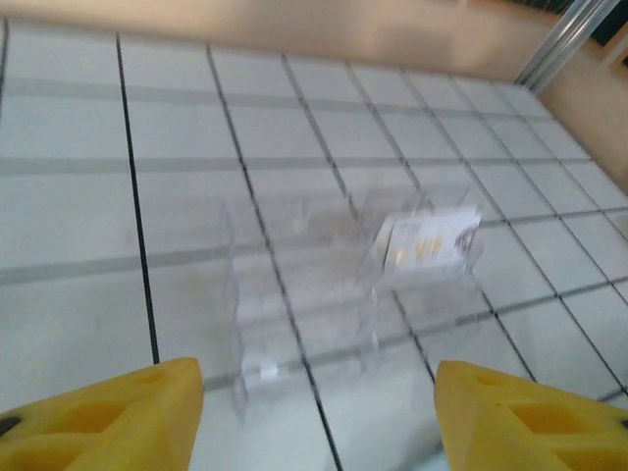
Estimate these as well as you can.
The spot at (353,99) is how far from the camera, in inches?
Roughly 20.1 in.
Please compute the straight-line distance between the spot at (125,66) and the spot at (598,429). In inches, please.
Roughly 18.7 in.
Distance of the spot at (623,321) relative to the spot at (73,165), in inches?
Roughly 22.4 in.
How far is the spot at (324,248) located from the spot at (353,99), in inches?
Roughly 10.0 in.
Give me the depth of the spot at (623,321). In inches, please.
Roughly 16.6 in.
